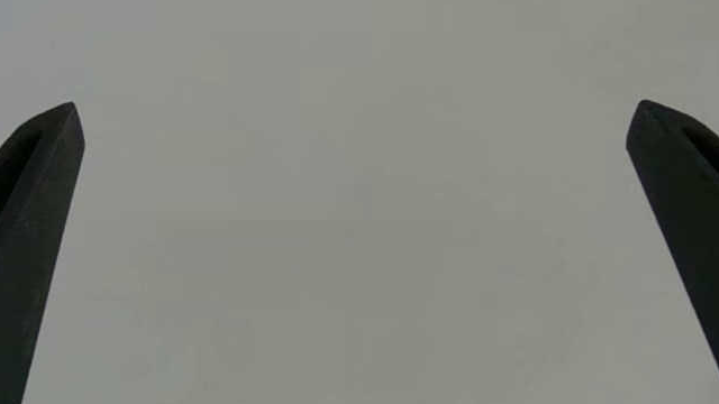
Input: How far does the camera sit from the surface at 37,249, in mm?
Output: The depth is 97 mm.
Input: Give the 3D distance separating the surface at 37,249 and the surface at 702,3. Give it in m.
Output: Best guess: 0.382 m.
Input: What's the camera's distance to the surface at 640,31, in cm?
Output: Approximately 35.9 cm.
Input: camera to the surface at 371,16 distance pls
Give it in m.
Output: I'd say 0.352 m.
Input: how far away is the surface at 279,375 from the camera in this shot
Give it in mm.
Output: Its depth is about 204 mm.
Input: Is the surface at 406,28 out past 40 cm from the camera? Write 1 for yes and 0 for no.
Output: 0
